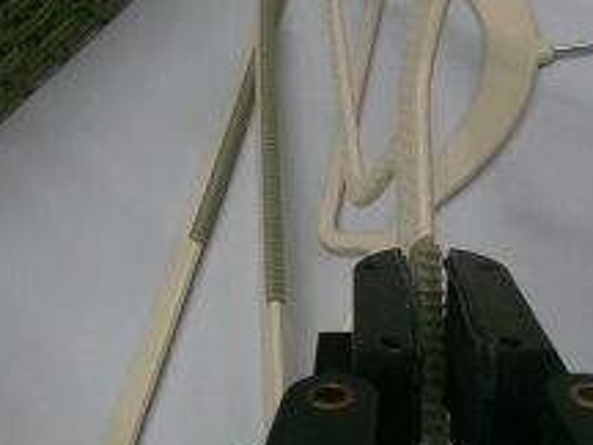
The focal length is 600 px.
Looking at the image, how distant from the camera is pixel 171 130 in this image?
0.880 ft

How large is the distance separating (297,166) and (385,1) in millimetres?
86

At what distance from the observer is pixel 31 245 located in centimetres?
26.6

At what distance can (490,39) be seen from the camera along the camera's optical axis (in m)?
0.217

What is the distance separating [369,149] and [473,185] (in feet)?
0.142

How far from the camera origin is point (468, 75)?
0.215m

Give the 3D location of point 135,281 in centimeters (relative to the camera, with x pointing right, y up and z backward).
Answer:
(-5.9, -2.2, -22.9)

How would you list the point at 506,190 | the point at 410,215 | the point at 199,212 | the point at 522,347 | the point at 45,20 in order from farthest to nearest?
the point at 45,20 → the point at 199,212 → the point at 506,190 → the point at 410,215 → the point at 522,347

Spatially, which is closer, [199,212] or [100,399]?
[100,399]

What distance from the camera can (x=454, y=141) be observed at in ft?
0.653

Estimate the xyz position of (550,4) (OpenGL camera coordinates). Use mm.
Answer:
(94, 81, -216)

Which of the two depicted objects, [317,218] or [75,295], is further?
[75,295]

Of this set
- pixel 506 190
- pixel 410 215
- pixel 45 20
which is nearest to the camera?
pixel 410 215

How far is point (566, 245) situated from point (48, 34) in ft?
0.897

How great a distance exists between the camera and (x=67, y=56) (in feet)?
1.090

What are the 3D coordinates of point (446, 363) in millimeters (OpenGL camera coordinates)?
(23, -22, -90)

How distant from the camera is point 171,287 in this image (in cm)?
21.7

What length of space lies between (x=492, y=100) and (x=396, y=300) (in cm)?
13.5

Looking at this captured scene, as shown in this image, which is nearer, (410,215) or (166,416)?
(410,215)

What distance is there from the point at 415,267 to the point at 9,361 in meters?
0.185

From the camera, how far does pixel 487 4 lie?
0.747ft

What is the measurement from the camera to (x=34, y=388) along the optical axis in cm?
22.2

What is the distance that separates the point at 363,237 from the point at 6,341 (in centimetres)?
14.6
